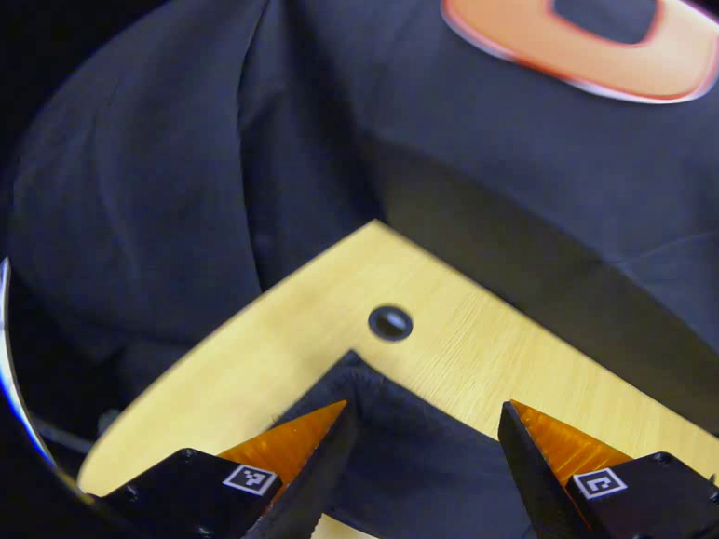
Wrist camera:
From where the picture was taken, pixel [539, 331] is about 13.6 inches away.
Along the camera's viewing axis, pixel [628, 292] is 9.0 inches out.
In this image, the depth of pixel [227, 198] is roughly 18.2 inches.
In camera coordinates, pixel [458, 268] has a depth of 16.1 inches.
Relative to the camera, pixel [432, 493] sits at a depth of 7.7 inches.
